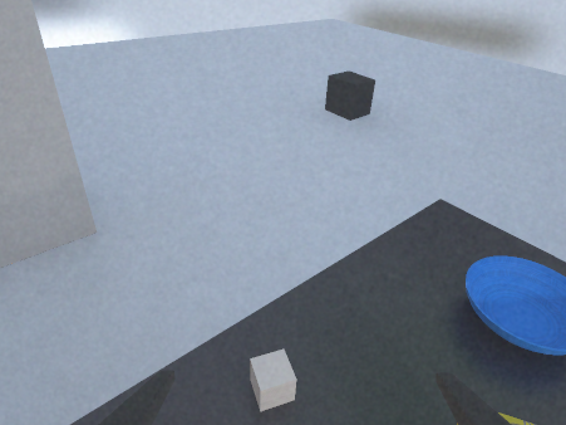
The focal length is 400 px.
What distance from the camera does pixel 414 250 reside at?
67.1cm

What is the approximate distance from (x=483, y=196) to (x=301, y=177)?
3.024ft

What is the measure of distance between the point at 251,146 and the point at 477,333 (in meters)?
1.931

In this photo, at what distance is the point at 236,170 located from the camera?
209.6 centimetres

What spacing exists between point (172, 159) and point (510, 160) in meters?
1.947

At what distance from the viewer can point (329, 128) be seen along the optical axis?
259.0 centimetres

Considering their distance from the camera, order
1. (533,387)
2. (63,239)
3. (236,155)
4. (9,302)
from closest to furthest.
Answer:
(533,387)
(9,302)
(63,239)
(236,155)

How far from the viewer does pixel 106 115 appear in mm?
2611

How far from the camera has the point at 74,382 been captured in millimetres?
1113

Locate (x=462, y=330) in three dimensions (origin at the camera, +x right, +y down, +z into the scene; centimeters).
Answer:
(24.4, 15.9, 53.9)

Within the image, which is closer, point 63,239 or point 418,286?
point 418,286

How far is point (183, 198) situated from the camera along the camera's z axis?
1.866 m

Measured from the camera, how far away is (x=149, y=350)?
1203 millimetres

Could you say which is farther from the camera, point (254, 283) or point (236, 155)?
point (236, 155)

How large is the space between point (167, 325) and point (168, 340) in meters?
0.059

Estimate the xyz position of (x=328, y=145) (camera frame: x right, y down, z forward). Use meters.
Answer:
(0.272, -0.404, 2.390)

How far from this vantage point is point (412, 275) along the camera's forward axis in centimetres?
62.1
